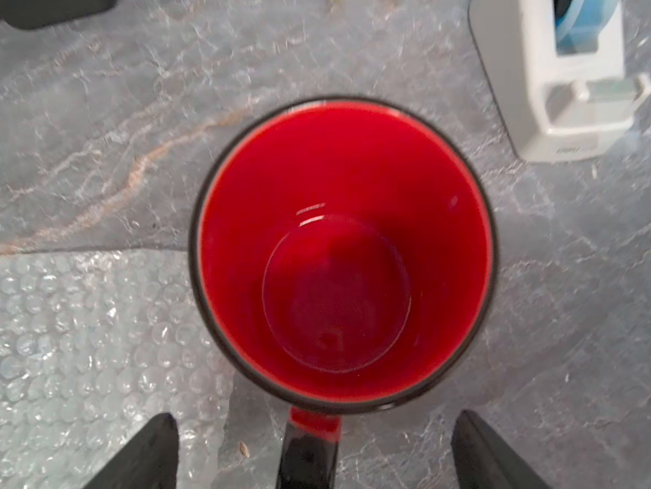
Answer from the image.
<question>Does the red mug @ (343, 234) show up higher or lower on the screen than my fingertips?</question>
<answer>Higher.</answer>
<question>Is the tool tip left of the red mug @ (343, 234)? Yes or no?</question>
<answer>Yes.</answer>
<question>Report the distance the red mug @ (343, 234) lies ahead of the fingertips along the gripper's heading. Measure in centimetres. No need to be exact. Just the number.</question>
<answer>10</answer>
